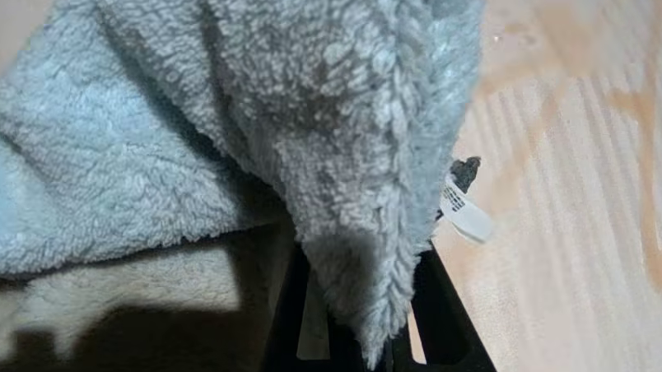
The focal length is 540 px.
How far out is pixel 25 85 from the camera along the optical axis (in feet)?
0.438

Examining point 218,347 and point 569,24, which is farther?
point 569,24

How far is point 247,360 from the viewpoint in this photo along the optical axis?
0.510 ft

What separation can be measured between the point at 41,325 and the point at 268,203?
74mm

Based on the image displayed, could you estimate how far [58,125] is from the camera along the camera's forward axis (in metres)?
0.135

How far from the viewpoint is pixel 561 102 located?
241mm

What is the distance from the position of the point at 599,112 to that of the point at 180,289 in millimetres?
197

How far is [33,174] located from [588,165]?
0.698 ft

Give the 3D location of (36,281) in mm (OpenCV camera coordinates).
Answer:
(-86, 28, 151)

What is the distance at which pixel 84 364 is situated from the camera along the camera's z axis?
0.148 metres

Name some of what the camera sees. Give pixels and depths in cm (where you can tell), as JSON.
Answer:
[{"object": "orange stain", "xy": [652, 190], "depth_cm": 24.3}, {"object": "cloth", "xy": [241, 108]}]

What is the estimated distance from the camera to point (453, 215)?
208mm

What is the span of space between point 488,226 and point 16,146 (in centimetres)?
16.4

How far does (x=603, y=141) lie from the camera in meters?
0.242

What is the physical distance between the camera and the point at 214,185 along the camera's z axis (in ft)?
0.481

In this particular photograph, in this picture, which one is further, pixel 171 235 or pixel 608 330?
pixel 608 330

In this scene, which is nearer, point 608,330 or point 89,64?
point 89,64

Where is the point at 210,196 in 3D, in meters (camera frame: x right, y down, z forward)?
(-0.034, 0.003, 0.147)
